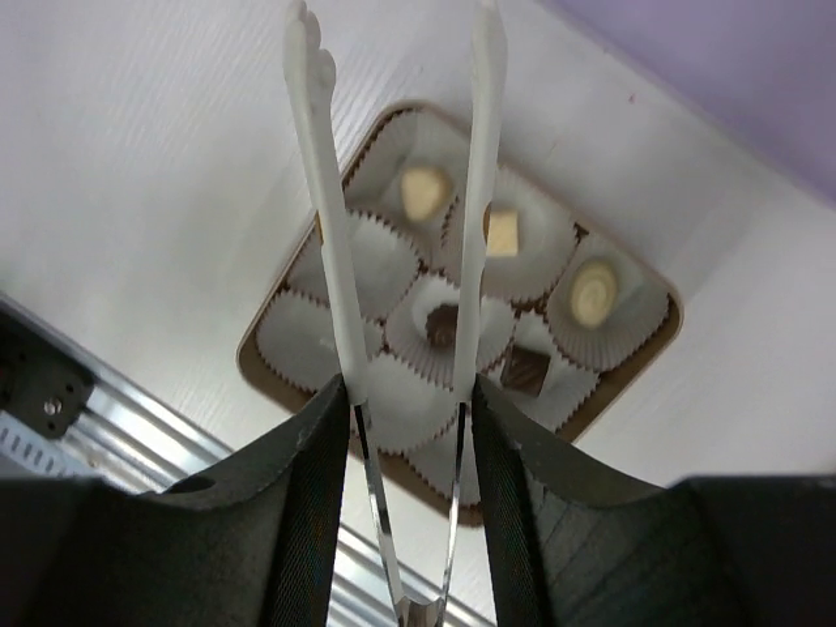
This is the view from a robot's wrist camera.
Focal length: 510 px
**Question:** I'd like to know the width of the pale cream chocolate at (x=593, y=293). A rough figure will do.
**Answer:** 1 in

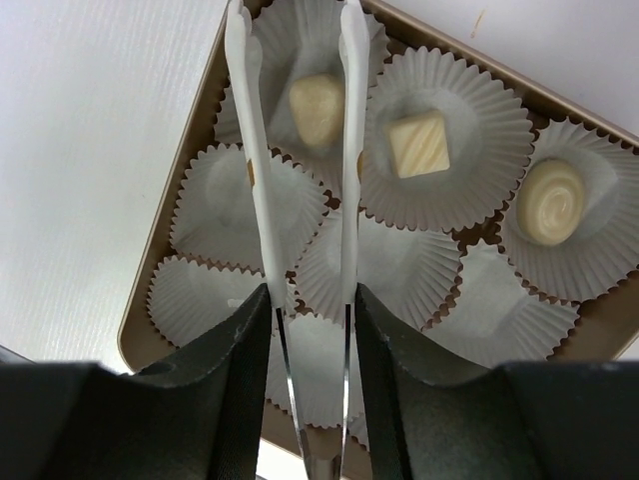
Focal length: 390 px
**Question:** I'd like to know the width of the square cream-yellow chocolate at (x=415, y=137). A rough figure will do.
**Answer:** 1 in

